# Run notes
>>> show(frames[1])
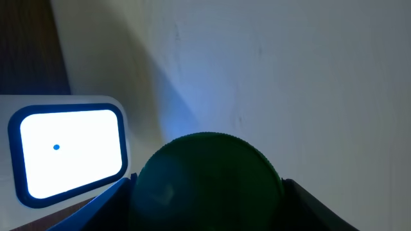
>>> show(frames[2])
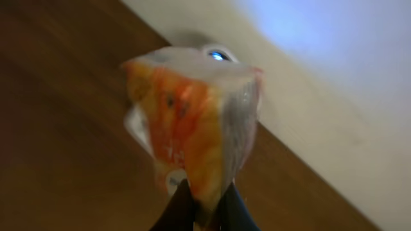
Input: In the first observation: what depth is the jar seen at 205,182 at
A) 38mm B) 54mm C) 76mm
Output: C) 76mm
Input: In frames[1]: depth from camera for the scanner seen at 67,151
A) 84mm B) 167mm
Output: B) 167mm
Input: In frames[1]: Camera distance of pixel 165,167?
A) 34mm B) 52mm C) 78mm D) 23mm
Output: C) 78mm
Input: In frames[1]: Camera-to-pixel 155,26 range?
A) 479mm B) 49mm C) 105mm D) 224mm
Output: D) 224mm
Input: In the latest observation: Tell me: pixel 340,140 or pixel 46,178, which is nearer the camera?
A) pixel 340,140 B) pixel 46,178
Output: B) pixel 46,178
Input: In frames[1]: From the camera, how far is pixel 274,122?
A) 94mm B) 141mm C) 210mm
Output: C) 210mm
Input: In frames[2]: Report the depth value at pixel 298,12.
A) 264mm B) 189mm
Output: B) 189mm
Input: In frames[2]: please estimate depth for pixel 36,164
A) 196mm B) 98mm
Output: A) 196mm
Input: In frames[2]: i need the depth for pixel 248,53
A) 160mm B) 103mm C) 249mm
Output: C) 249mm
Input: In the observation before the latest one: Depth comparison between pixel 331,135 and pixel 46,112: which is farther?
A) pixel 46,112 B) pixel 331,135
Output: B) pixel 331,135
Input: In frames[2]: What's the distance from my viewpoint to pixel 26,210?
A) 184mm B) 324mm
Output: A) 184mm
